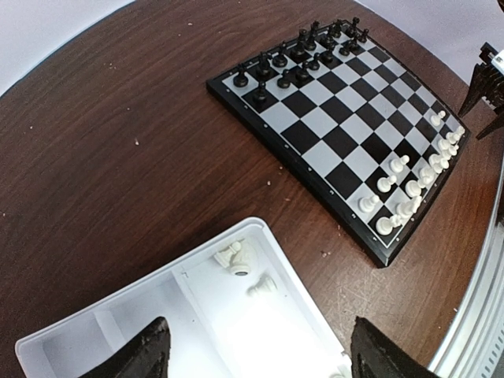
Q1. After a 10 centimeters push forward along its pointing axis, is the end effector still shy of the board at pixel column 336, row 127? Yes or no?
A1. Yes

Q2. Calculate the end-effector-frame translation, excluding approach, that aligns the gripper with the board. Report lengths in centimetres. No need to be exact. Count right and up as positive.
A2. 8, 4

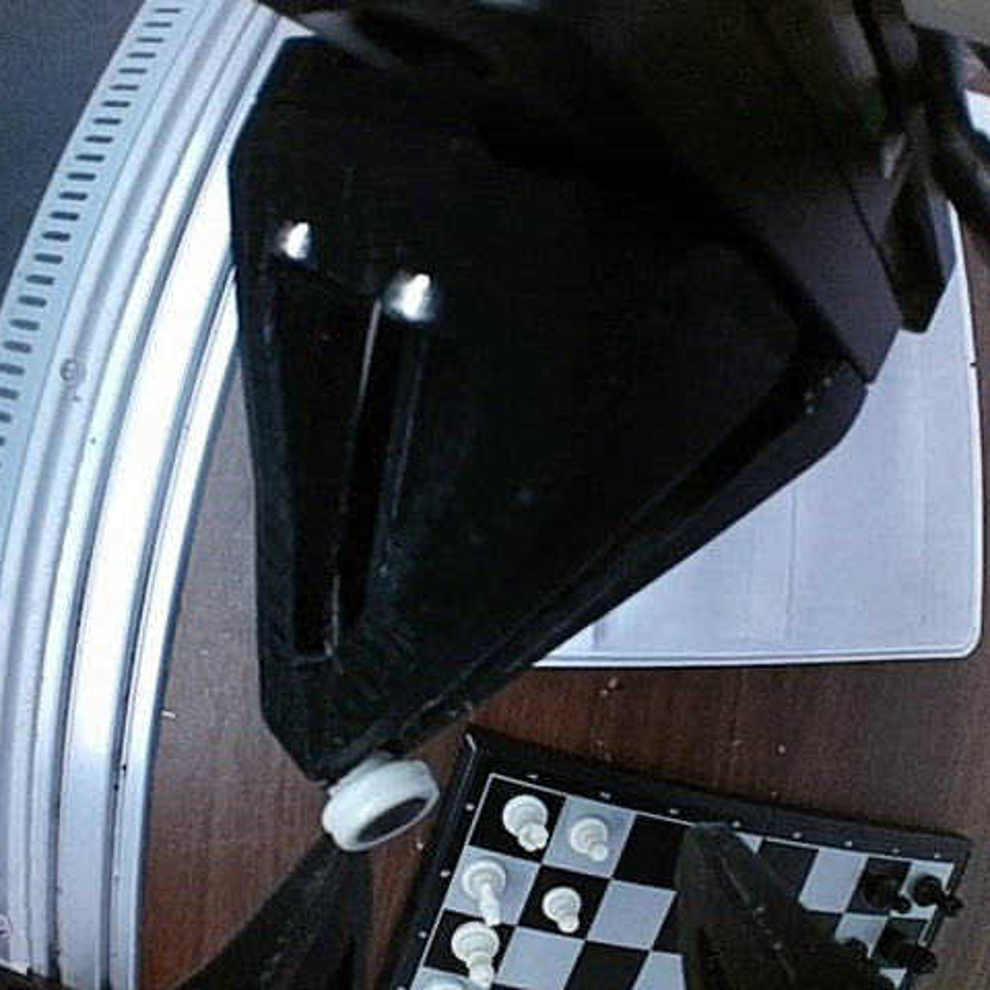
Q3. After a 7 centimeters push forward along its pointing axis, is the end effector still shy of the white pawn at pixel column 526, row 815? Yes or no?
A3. Yes

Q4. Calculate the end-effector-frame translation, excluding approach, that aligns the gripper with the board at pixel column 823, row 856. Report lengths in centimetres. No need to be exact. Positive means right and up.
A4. 14, -18

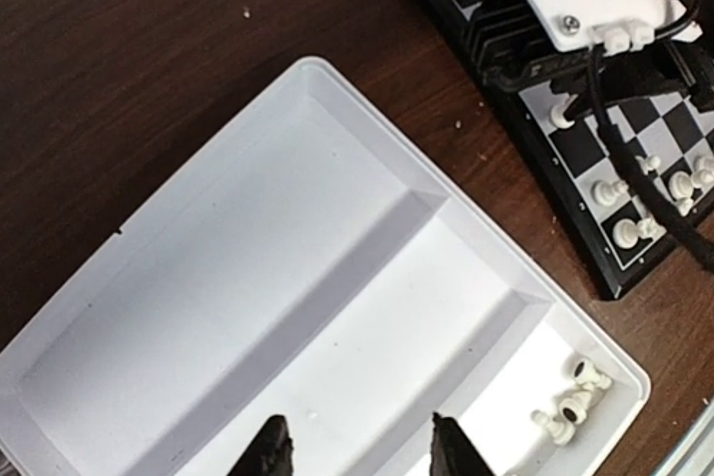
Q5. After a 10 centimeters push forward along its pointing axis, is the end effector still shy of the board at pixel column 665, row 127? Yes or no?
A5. Yes

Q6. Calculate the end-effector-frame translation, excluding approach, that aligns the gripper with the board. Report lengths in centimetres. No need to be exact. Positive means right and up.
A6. 21, 1

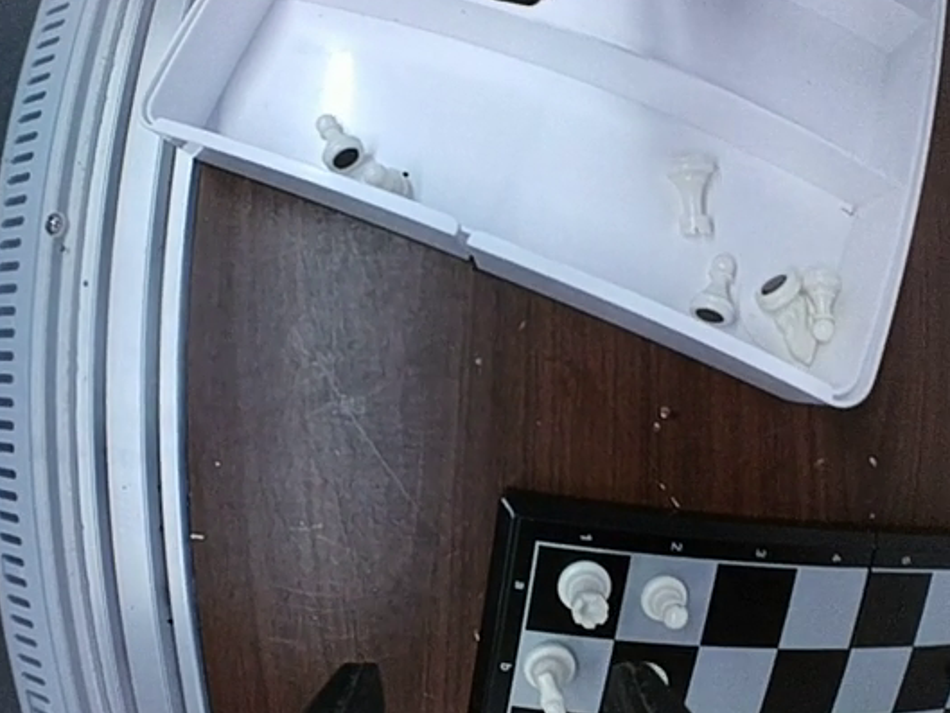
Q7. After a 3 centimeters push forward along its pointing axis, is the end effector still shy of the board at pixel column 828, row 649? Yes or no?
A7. Yes

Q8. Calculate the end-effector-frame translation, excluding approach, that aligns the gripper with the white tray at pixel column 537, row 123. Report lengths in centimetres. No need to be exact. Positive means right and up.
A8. 2, 9

